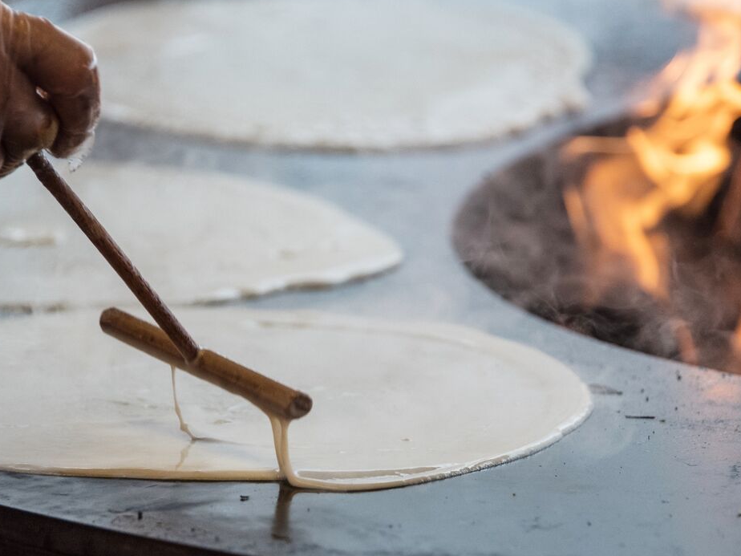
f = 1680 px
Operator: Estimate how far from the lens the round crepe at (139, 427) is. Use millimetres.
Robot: 771 millimetres
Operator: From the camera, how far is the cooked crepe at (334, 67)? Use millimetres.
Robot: 1372 millimetres
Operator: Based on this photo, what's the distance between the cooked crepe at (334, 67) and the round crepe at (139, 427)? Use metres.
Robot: 0.664 metres
